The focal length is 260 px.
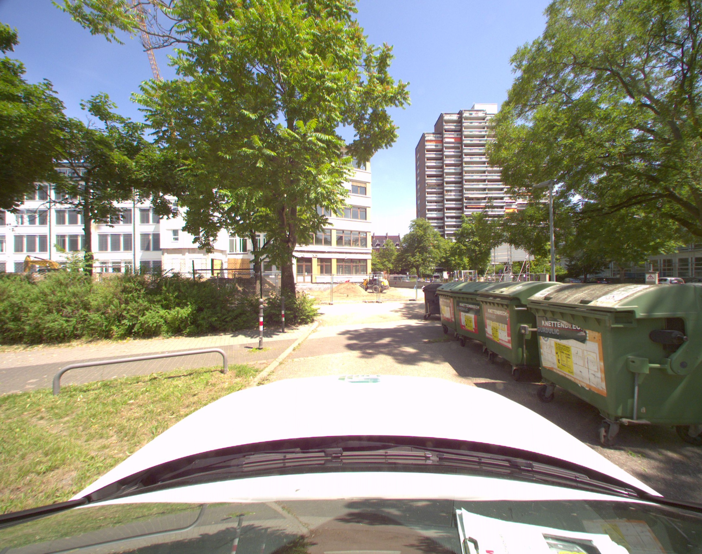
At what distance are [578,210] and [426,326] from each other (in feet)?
34.0

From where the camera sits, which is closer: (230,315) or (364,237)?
(230,315)

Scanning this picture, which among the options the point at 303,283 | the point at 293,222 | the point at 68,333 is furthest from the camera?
the point at 303,283

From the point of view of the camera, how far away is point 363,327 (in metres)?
8.68

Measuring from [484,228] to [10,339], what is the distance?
1748cm

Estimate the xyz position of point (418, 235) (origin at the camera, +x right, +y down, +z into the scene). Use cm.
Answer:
(1156, -723, 4826)

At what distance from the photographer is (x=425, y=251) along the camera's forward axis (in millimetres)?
51225

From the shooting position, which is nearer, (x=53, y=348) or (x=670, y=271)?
(x=53, y=348)

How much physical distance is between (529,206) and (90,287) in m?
17.1

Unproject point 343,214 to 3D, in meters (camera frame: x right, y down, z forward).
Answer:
(-0.38, -1.82, 7.99)

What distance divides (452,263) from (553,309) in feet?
204

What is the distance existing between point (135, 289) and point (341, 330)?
5831 mm

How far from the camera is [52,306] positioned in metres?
6.43

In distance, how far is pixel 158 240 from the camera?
40805 millimetres

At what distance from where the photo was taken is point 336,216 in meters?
7.61

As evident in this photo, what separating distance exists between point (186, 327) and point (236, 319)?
143 cm

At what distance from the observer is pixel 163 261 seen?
122 feet

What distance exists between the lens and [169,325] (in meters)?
7.29

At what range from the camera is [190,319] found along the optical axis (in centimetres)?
734

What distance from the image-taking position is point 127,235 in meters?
40.7

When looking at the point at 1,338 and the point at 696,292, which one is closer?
the point at 696,292

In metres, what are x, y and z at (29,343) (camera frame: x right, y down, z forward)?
(-7.88, 1.63, 6.33)

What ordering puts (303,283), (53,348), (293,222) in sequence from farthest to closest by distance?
(303,283)
(293,222)
(53,348)
